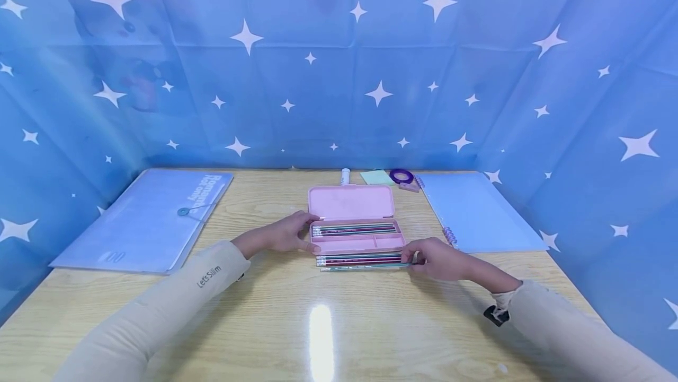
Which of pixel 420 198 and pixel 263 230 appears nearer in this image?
pixel 263 230

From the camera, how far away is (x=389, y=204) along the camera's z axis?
0.59 meters

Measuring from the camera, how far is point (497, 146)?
0.68 m

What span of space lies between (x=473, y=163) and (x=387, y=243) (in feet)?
1.41

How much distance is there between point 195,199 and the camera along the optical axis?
2.004 ft

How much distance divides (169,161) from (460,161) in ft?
2.73

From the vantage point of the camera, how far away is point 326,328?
1.325ft

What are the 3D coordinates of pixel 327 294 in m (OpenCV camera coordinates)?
(-0.007, 0.205, 0.449)

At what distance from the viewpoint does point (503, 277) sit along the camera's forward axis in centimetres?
36.5

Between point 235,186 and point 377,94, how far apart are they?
17.53 inches

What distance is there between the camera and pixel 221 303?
433 mm

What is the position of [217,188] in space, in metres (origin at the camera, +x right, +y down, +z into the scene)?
(-0.296, -0.007, 0.649)

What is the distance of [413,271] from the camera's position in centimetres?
46.4

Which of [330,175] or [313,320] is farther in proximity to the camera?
[330,175]

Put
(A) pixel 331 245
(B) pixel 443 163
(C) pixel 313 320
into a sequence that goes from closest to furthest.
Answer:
(C) pixel 313 320
(A) pixel 331 245
(B) pixel 443 163

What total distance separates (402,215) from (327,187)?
0.20 meters

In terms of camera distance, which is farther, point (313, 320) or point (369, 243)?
point (369, 243)

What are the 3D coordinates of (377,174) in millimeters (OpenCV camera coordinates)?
(134, -54, 731)

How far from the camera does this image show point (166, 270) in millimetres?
470

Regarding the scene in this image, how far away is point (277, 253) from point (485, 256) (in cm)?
43.7

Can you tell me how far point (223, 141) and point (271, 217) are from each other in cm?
26.3

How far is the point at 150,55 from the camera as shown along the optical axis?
1.715ft

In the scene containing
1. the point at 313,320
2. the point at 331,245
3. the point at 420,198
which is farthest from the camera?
the point at 420,198
